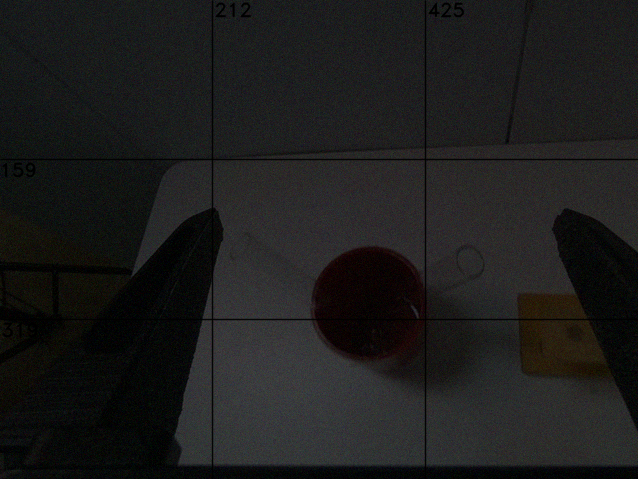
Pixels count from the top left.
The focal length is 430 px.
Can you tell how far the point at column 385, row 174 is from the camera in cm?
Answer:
approximately 44.5 cm
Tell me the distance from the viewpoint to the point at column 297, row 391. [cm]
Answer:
approximately 38.0 cm
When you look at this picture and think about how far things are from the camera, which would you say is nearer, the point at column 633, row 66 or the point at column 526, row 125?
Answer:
the point at column 633, row 66
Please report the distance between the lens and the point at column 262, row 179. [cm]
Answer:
approximately 48.9 cm
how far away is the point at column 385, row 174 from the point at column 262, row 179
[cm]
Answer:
approximately 14.0 cm
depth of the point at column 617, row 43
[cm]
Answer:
approximately 29.1 cm
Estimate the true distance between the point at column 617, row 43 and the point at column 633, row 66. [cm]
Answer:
approximately 3.2 cm
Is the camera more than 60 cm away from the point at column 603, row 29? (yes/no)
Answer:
no
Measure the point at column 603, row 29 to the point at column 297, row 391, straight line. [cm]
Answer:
approximately 36.9 cm
